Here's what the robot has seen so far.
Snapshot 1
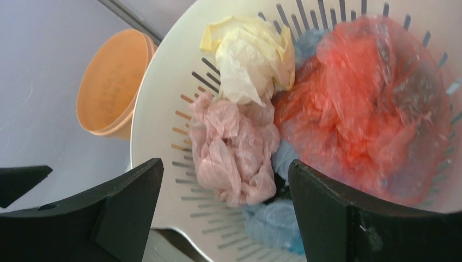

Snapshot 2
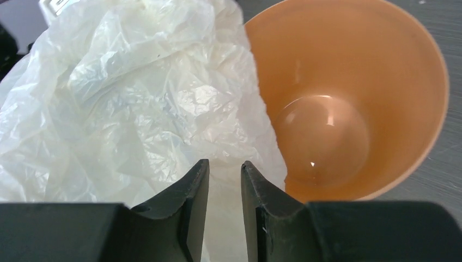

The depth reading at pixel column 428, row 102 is 21 cm.
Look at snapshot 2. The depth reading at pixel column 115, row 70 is 18 cm.
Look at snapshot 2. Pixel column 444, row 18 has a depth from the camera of 42 cm.
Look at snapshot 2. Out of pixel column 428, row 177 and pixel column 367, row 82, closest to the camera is pixel column 367, row 82.
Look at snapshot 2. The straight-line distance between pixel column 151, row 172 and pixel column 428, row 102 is 25 cm.
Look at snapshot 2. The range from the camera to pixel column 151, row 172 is 17 cm.
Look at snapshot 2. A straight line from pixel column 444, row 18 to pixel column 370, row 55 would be 28 cm long.
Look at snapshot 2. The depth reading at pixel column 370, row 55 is 28 cm.
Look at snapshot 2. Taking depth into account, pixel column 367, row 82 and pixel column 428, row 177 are 21 cm apart.
